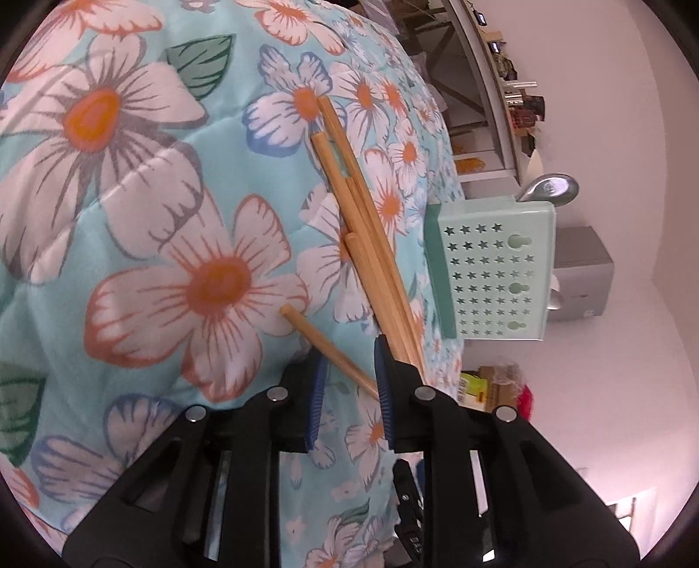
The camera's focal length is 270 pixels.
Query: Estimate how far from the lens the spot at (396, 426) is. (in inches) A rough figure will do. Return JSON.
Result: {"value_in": 3}
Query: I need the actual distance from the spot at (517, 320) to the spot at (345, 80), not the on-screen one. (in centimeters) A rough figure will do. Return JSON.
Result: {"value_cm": 30}
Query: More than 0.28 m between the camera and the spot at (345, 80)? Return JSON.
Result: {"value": false}
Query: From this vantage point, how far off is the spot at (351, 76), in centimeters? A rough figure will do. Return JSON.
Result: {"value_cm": 12}
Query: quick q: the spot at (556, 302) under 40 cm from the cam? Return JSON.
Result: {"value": true}
